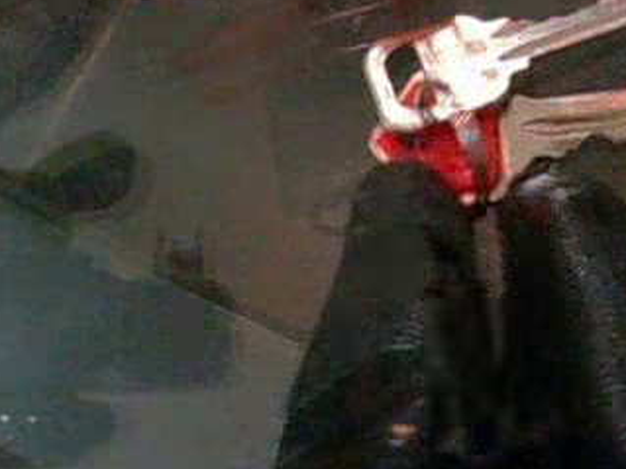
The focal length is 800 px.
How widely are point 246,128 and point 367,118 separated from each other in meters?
0.022

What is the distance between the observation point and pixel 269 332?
12.3 centimetres

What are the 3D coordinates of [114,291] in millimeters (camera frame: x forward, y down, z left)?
(134, 9, 31)

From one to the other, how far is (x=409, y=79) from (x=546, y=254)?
4.6 cm

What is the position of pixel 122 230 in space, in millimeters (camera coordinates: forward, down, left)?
(140, -1, 32)

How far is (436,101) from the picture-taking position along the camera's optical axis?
0.353 feet

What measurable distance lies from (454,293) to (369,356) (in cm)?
1.0

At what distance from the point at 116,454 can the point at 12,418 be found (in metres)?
0.020

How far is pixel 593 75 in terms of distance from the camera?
0.369 ft

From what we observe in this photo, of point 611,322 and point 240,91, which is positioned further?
point 240,91

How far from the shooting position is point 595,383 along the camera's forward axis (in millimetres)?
61

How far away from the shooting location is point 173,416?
125 mm

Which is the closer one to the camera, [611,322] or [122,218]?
[611,322]

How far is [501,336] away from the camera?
0.076m

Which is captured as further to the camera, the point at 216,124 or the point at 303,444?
the point at 216,124

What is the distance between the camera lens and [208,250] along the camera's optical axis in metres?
0.132

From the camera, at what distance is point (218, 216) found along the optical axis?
0.439 feet
